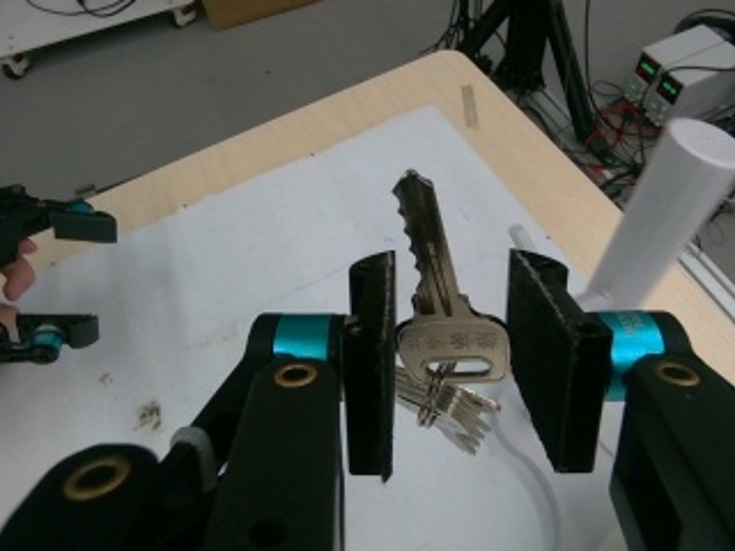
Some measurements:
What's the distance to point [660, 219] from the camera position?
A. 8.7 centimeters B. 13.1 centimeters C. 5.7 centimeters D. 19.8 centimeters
B
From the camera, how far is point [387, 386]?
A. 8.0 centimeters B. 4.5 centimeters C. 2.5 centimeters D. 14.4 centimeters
A
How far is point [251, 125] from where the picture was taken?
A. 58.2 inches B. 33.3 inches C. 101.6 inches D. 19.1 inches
A
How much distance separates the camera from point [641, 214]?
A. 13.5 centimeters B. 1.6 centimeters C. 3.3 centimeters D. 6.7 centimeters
A
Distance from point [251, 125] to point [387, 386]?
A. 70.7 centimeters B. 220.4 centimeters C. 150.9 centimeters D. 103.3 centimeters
C
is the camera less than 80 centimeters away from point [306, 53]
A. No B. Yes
A
